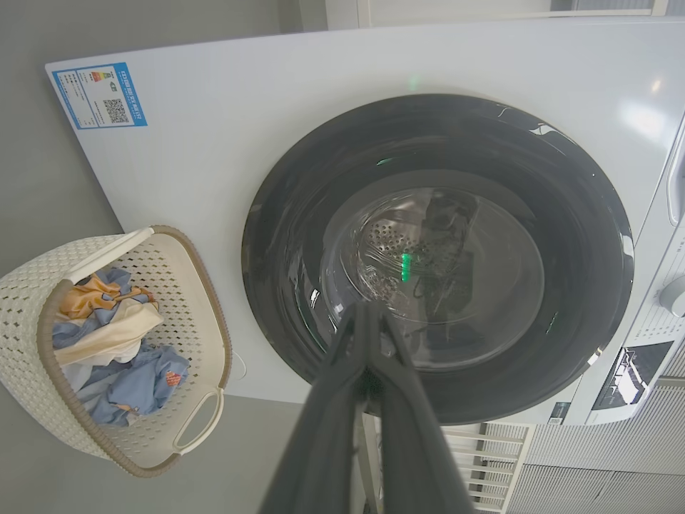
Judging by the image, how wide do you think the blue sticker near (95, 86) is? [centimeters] About 6.5 centimeters across.
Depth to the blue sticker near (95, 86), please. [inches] I'd estimate 14.8 inches.
